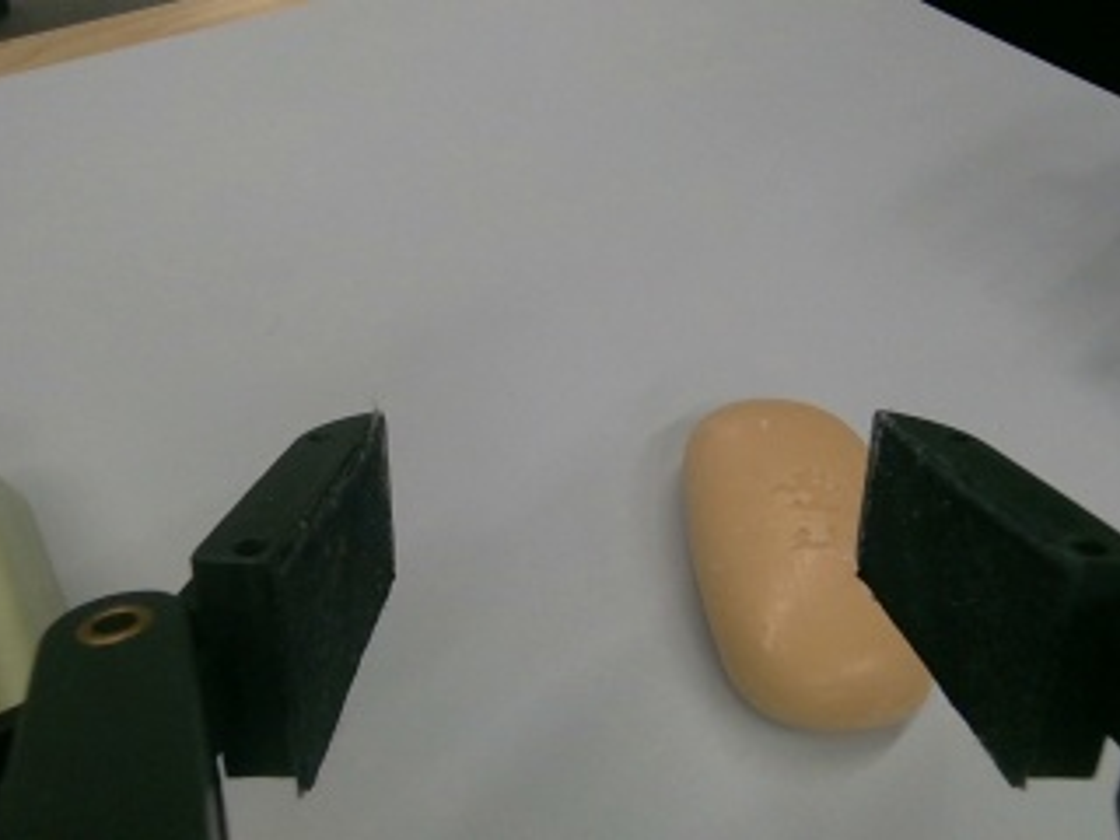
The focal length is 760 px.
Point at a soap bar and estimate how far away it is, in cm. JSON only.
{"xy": [820, 663], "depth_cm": 17.3}
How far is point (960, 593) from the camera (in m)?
0.079
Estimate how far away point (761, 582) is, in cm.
18.3
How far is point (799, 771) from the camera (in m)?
0.177
